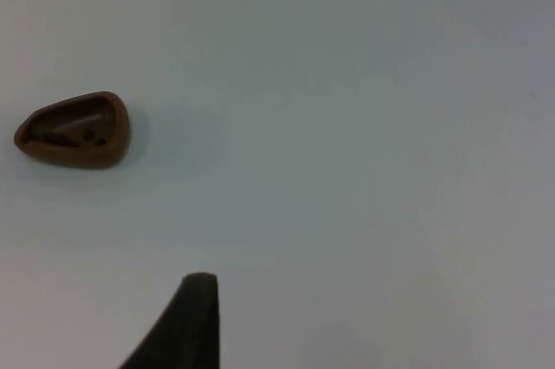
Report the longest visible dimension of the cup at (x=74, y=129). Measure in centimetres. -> 9.6
